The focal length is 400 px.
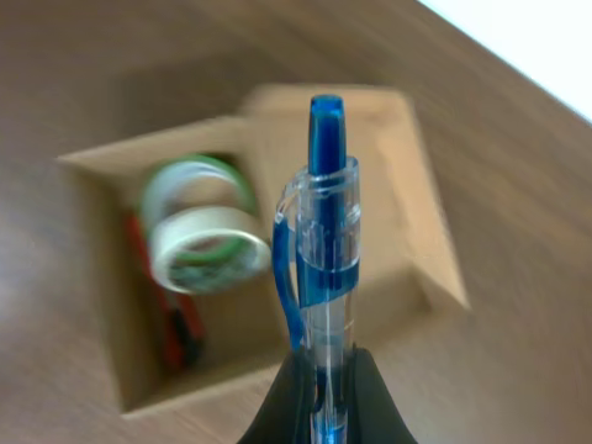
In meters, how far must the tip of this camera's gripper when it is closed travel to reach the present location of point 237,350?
0.308

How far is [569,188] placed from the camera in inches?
16.19

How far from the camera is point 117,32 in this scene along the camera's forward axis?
0.421 meters

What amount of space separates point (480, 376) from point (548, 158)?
24.5cm

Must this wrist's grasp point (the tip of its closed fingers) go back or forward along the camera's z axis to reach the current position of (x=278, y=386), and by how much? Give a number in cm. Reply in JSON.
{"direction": "back", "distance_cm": 2.2}

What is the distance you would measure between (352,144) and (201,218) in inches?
7.29

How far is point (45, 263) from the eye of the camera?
1.288 ft

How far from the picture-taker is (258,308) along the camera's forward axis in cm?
38.9

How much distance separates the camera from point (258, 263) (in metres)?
0.373

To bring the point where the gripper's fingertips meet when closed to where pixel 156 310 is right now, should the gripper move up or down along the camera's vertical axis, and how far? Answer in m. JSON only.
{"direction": "down", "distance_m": 0.047}

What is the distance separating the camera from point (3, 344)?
1.261 ft

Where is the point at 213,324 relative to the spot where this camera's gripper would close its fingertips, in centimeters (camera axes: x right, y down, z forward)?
(-8.4, 6.3, 29.1)

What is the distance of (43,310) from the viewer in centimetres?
38.8

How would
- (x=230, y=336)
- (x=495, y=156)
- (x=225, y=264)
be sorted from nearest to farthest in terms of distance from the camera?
(x=225, y=264), (x=230, y=336), (x=495, y=156)

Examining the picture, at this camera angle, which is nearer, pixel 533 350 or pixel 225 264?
pixel 225 264

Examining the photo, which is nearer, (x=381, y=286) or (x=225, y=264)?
(x=225, y=264)

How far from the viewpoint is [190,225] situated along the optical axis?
0.988 feet

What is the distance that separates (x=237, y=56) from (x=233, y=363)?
307 mm

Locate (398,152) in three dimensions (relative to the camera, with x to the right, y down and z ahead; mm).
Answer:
(107, -72, 406)

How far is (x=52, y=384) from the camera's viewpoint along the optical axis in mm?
381

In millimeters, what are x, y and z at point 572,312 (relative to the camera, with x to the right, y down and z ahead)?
(292, 96, 395)

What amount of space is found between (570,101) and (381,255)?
0.885 feet

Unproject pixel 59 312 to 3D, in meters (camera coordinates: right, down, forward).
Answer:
(-0.217, 0.084, 0.388)

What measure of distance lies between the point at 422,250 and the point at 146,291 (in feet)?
0.885

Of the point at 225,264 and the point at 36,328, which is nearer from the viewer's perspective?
the point at 225,264

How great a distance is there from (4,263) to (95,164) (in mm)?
133

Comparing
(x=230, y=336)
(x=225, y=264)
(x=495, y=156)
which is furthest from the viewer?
(x=495, y=156)
